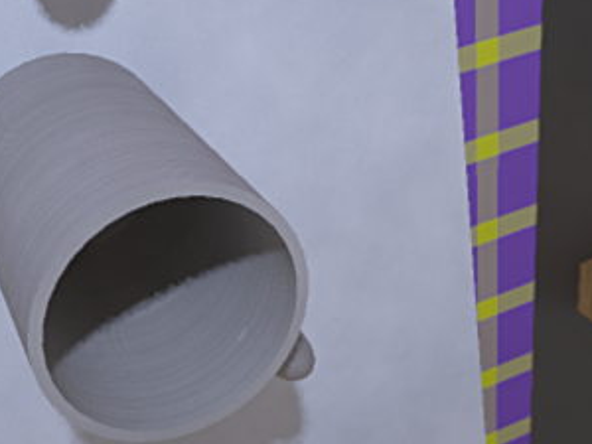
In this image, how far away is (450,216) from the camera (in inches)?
14.73

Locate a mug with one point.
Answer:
(152, 277)

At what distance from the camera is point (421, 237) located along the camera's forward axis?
37.2 cm

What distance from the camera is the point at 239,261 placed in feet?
0.833

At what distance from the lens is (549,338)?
5.808ft

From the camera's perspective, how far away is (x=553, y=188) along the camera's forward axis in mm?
1611
